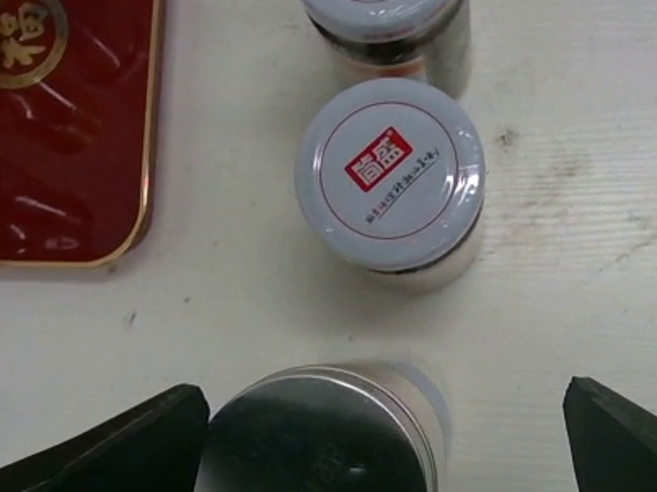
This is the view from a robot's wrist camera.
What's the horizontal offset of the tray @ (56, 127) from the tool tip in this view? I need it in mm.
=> 168 left
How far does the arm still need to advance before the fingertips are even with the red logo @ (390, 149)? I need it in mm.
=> 88
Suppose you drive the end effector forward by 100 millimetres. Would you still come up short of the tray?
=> Yes
